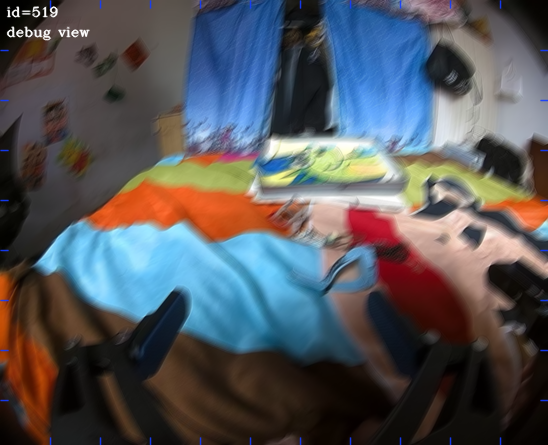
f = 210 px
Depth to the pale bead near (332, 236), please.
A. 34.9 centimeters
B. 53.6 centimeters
A
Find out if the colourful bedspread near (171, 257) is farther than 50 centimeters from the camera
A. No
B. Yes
A
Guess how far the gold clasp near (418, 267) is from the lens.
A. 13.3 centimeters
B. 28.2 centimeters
B
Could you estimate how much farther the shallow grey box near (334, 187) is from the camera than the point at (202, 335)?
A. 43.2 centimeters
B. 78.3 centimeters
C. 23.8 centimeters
C
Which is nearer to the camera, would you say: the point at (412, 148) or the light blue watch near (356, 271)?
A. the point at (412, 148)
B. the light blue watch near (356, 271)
B
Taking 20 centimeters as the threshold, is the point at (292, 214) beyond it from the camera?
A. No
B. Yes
B
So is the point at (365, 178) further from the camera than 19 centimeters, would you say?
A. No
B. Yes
B
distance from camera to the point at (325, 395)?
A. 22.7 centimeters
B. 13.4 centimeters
B
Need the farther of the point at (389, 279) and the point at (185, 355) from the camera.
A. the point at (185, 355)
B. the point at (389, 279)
B
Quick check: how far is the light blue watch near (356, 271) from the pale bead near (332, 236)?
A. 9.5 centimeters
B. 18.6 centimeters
A
